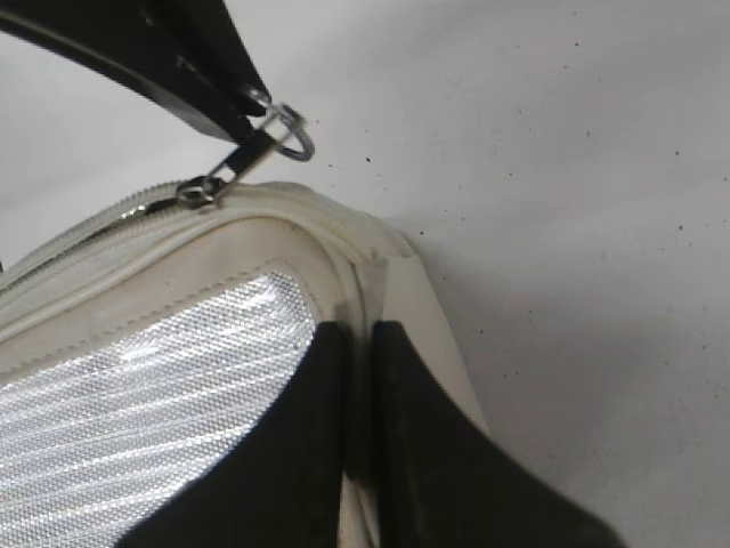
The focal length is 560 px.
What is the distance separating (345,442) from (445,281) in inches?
6.09

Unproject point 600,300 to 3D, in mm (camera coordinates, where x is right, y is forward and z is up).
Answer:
(98, 236, -20)

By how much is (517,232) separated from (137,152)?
19.0cm

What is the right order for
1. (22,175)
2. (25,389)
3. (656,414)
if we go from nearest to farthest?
(25,389), (656,414), (22,175)

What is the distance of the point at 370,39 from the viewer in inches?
10.14

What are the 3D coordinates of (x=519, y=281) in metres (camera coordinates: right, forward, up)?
(0.066, 0.243, -0.012)

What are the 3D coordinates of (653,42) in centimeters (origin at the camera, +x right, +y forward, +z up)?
(11.7, 23.2, 8.6)

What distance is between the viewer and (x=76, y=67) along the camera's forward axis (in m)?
0.293

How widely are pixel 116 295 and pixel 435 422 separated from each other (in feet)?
0.267

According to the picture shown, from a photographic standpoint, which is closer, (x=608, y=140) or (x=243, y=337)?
(x=243, y=337)

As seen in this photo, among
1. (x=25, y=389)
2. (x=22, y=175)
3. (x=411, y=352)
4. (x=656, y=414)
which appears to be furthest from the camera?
(x=22, y=175)

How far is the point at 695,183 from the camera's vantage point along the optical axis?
229 millimetres

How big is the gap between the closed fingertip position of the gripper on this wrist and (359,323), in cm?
1.2

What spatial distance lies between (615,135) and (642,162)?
0.016 metres

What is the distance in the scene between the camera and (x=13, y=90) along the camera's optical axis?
0.985 feet

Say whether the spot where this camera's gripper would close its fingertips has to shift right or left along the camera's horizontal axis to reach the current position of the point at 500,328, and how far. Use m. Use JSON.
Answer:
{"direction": "right", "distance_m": 0.059}

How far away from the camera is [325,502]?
63 millimetres

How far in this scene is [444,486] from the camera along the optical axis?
0.065 metres

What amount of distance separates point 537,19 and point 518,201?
0.255 ft

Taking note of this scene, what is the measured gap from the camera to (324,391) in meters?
0.090

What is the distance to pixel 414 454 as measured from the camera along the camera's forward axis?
0.239ft

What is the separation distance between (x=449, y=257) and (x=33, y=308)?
165 mm

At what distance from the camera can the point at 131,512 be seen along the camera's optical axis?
0.435ft

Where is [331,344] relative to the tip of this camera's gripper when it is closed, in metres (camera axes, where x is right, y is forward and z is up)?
(-0.006, -0.016, 0.008)

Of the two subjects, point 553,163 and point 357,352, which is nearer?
point 357,352

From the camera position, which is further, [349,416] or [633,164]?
[633,164]

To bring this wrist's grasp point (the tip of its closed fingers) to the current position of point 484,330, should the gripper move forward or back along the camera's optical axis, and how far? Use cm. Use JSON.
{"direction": "forward", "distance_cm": 12.5}
